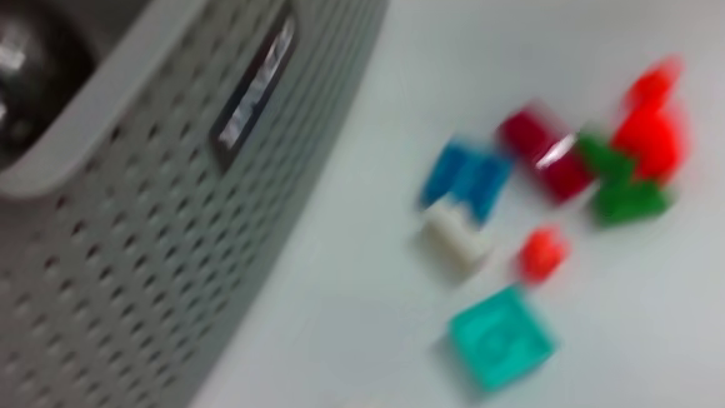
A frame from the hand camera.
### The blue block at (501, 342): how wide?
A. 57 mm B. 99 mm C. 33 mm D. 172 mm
C.

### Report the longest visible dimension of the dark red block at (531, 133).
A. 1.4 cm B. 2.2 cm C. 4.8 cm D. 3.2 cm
C.

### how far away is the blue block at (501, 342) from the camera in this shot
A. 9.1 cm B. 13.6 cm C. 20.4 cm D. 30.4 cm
D.

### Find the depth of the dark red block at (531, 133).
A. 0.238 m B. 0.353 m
B.

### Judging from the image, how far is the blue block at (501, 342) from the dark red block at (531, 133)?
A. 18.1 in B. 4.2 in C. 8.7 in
B.

